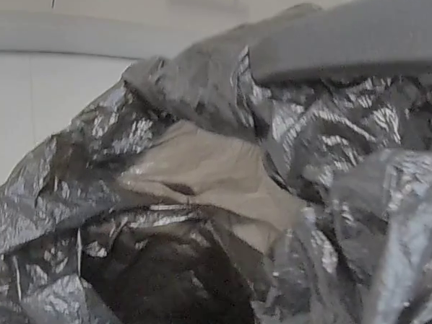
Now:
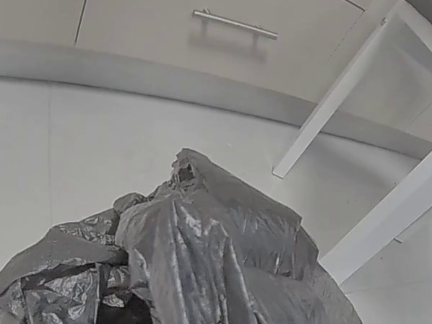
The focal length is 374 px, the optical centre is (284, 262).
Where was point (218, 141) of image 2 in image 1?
hidden
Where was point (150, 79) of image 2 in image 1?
[131, 41]
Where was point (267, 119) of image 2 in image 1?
hidden
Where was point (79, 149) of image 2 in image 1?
[63, 116]
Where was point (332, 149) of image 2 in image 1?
hidden
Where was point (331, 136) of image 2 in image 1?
hidden
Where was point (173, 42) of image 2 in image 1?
[151, 2]
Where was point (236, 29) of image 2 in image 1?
out of view
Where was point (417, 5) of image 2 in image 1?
out of view
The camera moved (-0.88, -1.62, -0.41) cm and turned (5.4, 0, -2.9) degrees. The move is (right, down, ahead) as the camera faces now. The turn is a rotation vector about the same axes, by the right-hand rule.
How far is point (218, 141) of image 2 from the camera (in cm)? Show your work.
Match in image 1: hidden, so can't triangulate
Estimated depth ≈ 70.3 cm
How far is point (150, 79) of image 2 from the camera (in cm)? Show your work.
Match in image 1: (131, 41)
Lens distortion: too large to triangulate
Estimated depth ≈ 60.9 cm
